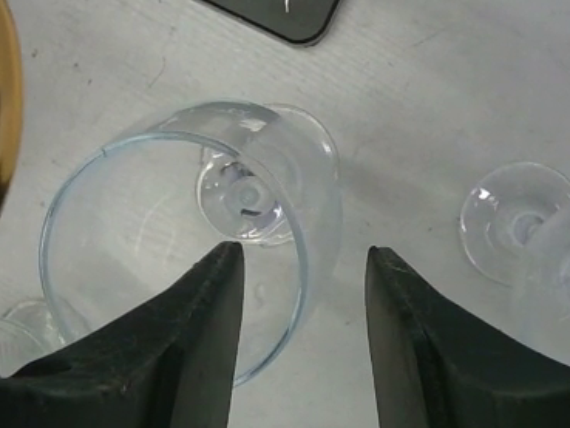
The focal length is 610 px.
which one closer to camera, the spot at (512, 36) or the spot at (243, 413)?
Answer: The spot at (512, 36)
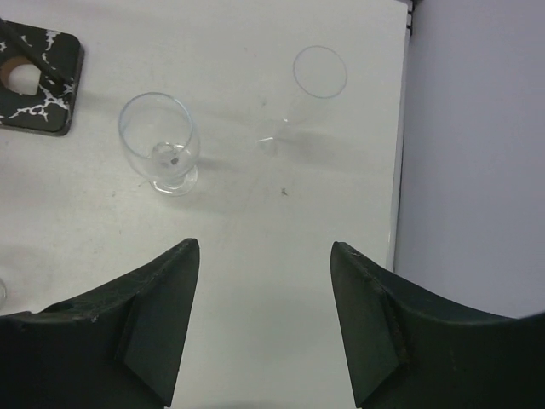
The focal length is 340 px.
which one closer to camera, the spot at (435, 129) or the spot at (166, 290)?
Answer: The spot at (166, 290)
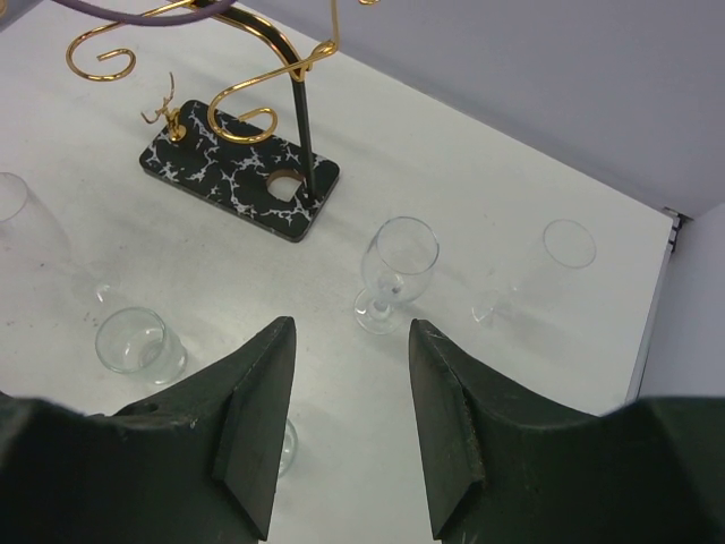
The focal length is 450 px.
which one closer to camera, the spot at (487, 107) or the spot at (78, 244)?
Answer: The spot at (78, 244)
